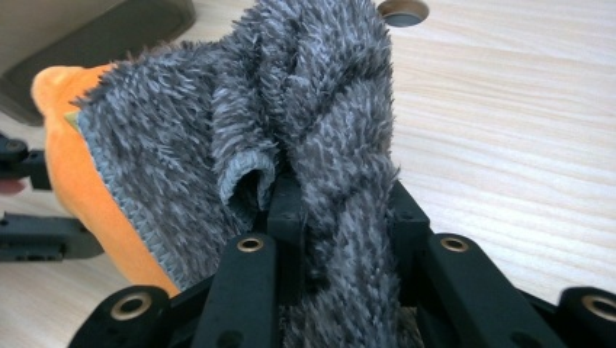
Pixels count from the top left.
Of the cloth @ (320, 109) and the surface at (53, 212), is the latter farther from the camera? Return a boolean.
True
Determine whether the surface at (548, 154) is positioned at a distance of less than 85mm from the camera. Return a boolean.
False
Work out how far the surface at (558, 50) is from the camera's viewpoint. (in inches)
About 9.8in
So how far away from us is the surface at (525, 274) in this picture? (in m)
About 0.167m
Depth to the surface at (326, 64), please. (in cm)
About 8.4cm
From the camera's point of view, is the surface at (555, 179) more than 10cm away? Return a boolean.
True
